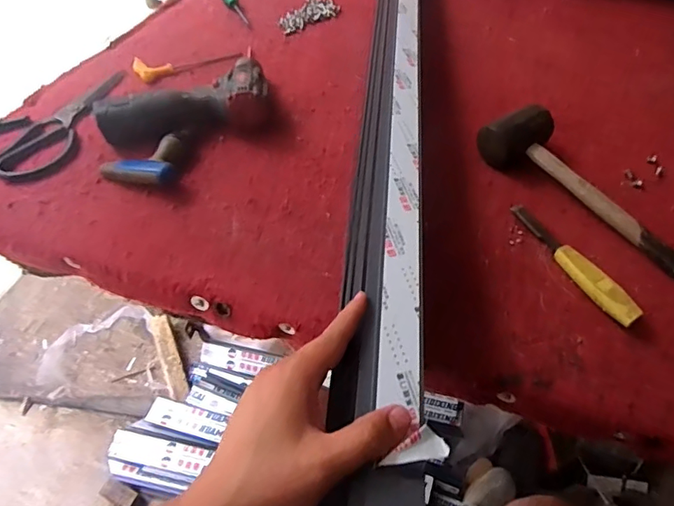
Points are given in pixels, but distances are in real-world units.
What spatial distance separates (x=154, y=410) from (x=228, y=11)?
90.2cm

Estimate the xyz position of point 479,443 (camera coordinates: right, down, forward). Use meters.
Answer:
(0.341, 0.448, 1.111)

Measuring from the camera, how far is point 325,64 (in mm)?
779

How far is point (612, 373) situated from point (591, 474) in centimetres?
84.8

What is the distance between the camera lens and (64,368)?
1.419 m

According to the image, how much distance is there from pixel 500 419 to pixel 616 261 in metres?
0.692

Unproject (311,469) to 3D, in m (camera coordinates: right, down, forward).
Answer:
(-0.012, 0.127, 0.295)

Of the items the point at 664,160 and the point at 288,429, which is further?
the point at 664,160

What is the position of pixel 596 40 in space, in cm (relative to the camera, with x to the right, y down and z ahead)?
(51.0, -41.9, 85.6)

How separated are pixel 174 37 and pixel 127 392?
0.924m

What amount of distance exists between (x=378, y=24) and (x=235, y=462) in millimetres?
733

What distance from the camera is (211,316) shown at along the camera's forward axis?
542 millimetres

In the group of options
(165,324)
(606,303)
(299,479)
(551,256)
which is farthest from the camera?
(165,324)

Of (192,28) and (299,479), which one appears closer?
(299,479)

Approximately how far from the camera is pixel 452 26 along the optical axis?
81.9cm

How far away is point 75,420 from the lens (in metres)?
1.337

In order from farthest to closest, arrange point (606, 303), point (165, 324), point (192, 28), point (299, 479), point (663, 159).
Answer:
point (165, 324) → point (192, 28) → point (663, 159) → point (606, 303) → point (299, 479)

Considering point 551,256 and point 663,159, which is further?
point 663,159

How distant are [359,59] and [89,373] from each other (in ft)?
3.615

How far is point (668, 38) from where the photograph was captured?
84.5cm

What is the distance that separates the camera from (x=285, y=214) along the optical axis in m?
0.583

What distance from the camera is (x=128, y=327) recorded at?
57.91 inches

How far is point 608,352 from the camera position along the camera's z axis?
44.9cm
